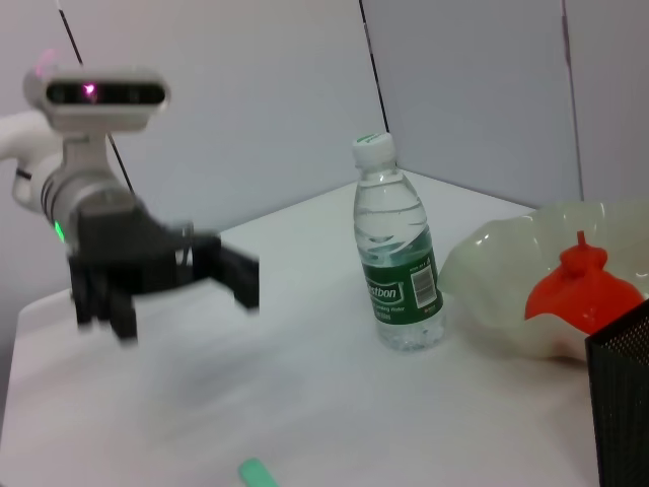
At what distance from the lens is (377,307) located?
0.503 metres

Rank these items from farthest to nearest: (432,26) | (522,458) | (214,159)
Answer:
(214,159)
(432,26)
(522,458)

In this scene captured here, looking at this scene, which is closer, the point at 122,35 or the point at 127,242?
the point at 127,242

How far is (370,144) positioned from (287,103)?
1.571 ft

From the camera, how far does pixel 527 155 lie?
69.4cm

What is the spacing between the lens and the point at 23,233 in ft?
2.745

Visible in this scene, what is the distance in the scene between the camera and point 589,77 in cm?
57.2

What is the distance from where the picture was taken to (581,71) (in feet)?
1.899

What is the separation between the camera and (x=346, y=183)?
0.980 m

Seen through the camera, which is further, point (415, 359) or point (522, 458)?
point (415, 359)

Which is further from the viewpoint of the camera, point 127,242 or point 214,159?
point 214,159

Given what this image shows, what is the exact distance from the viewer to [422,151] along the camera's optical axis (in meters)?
0.903

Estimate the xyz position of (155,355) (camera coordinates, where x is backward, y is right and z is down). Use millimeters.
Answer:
(-612, -174, 110)

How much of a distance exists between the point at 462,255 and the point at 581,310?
0.134 metres

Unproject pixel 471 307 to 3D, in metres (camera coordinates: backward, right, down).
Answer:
(-0.463, 0.105, 0.047)

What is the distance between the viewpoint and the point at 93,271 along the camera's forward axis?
393 millimetres

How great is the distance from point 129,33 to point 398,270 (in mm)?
544

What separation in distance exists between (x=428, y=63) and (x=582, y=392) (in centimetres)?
51.0

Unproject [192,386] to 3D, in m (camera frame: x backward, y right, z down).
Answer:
(-0.543, -0.123, 0.124)

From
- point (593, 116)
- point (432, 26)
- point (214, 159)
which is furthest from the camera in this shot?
point (214, 159)

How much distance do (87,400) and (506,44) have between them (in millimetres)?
547

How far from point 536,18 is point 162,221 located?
0.568 m

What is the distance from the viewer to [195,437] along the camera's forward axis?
1.558 feet
